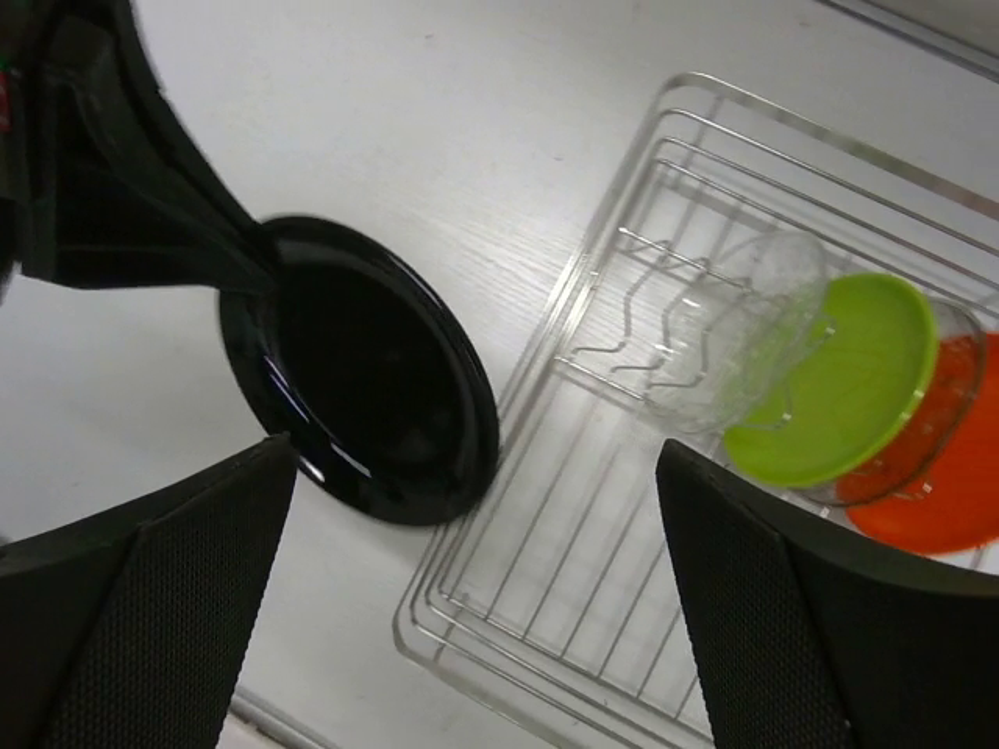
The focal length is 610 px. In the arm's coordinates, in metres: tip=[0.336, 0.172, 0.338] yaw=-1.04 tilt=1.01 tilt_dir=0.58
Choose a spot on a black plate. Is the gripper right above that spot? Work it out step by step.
Black plate: pixel (355, 362)
Spot straight below the gripper: (501, 454)
Offset right in the image ~ -0.068 m
Offset up in the image ~ 0.041 m
Image right, in the arm's axes = (cos(yaw), sin(yaw)) = (cos(-1.04), sin(-1.04)) = (0.506, -0.862)
Image up, in the arm's axes = (-sin(yaw), cos(yaw)) = (0.862, 0.506)
Move = offset right * image right + offset up * image up = -0.068 * (0.506, -0.862) + 0.041 * (0.862, 0.506) = (0.001, 0.079) m
Goal = tip + move = (0.336, 0.172) + (0.001, 0.079) = (0.337, 0.251) m
Length of the move = sqrt(0.001**2 + 0.079**2) = 0.079 m
Lined up (within 0.02 m)? 0.079 >= 0.02, so no
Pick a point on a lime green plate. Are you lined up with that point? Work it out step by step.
Lime green plate: pixel (859, 389)
Spot straight below the gripper: (501, 454)
Offset right in the image ~ 0.201 m
Offset up in the image ~ 0.040 m
Image right, in the arm's axes = (cos(yaw), sin(yaw)) = (cos(-1.04), sin(-1.04)) = (0.506, -0.862)
Image up, in the arm's axes = (-sin(yaw), cos(yaw)) = (0.862, 0.506)
Move = offset right * image right + offset up * image up = 0.201 * (0.506, -0.862) + 0.040 * (0.862, 0.506) = (0.136, -0.153) m
Goal = tip + move = (0.336, 0.172) + (0.136, -0.153) = (0.472, 0.019) m
Length of the move = sqrt(0.136**2 + (-0.153)**2) = 0.205 m
Lined up (within 0.02 m)? 0.205 >= 0.02, so no
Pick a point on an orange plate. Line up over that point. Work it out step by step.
Orange plate: pixel (952, 515)
Spot straight below the gripper: (501, 454)
Offset right in the image ~ 0.250 m
Offset up in the image ~ -0.032 m
Image right, in the arm's axes = (cos(yaw), sin(yaw)) = (cos(-1.04), sin(-1.04)) = (0.506, -0.862)
Image up, in the arm's axes = (-sin(yaw), cos(yaw)) = (0.862, 0.506)
Move = offset right * image right + offset up * image up = 0.250 * (0.506, -0.862) + (-0.032) * (0.862, 0.506) = (0.099, -0.232) m
Goal = tip + move = (0.336, 0.172) + (0.099, -0.232) = (0.435, -0.060) m
Length of the move = sqrt(0.099**2 + (-0.232)**2) = 0.252 m
Lined up to begin with (within 0.02 m)? 0.252 >= 0.02, so no
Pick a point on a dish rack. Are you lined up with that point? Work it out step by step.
Dish rack: pixel (539, 604)
Spot straight below the gripper: (501, 454)
Offset right in the image ~ 0.014 m
Offset up in the image ~ -0.112 m
Image right, in the arm's axes = (cos(yaw), sin(yaw)) = (cos(-1.04), sin(-1.04)) = (0.506, -0.862)
Image up, in the arm's axes = (-sin(yaw), cos(yaw)) = (0.862, 0.506)
Move = offset right * image right + offset up * image up = 0.014 * (0.506, -0.862) + (-0.112) * (0.862, 0.506) = (-0.089, -0.069) m
Goal = tip + move = (0.336, 0.172) + (-0.089, -0.069) = (0.247, 0.103) m
Length of the move = sqrt((-0.089)**2 + (-0.069)**2) = 0.113 m
Lined up (within 0.02 m)? 0.113 >= 0.02, so no
